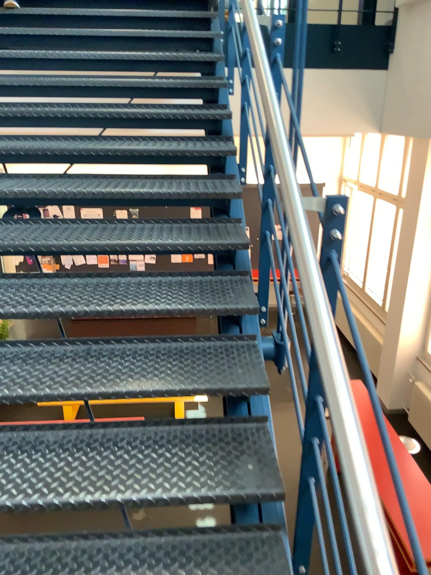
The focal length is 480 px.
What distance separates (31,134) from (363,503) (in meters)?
2.59

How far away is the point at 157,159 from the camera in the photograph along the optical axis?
8.36 ft

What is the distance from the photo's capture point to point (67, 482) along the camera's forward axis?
1.40 m

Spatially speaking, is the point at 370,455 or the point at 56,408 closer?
the point at 370,455

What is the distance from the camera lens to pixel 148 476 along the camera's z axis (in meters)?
1.43

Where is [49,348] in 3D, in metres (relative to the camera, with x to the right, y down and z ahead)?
(-0.63, 0.25, 1.80)

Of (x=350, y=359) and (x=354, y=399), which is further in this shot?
(x=350, y=359)

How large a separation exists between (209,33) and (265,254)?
232 centimetres

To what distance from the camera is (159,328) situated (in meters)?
1.84

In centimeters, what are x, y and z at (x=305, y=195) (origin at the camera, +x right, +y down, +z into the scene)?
(25, -23, 129)

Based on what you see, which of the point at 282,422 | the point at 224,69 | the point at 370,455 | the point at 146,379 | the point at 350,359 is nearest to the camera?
the point at 370,455

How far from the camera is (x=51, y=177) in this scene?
7.52 feet

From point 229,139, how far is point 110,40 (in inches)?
52.7

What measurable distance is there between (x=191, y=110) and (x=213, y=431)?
200 centimetres

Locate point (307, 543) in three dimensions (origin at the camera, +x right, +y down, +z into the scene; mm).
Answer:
(275, 777, 1413)

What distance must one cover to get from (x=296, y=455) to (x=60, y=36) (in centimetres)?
329

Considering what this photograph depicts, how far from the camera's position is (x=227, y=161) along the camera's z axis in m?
2.57

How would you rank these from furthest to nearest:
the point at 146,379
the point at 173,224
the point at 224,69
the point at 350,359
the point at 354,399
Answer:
the point at 224,69, the point at 173,224, the point at 146,379, the point at 350,359, the point at 354,399

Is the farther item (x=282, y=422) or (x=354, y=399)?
(x=282, y=422)

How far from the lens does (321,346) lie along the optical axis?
0.78 metres

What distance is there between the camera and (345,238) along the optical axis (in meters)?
1.20

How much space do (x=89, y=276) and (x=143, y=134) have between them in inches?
41.2

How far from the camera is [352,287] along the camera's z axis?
115 cm
